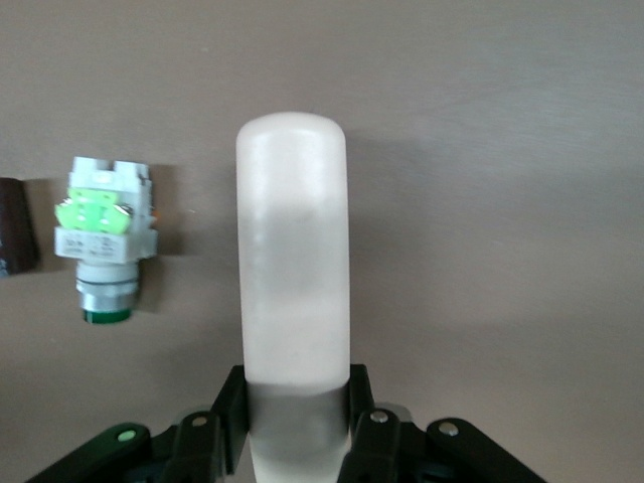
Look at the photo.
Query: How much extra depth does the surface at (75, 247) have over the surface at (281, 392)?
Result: 1.8 inches
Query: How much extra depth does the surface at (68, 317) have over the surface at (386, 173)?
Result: 1.1 inches
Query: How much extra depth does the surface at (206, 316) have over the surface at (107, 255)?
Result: 1.1 inches
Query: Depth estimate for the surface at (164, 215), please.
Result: 7.9 inches
